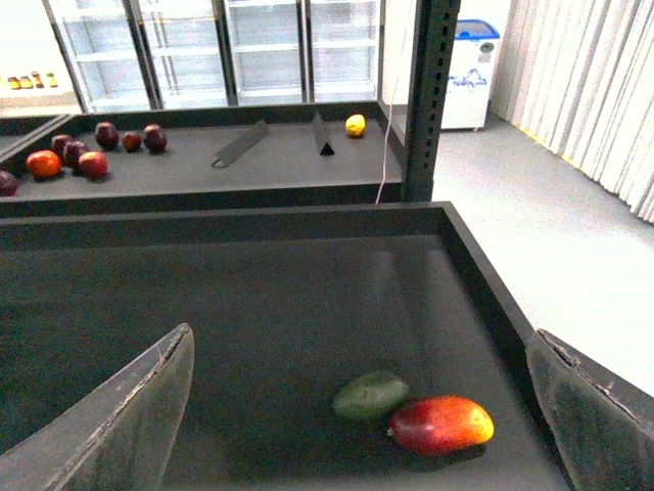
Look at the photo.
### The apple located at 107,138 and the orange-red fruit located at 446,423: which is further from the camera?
The apple.

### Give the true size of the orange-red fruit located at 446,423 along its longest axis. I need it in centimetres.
11.8 centimeters.

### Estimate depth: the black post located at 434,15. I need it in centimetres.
68.4 centimeters.

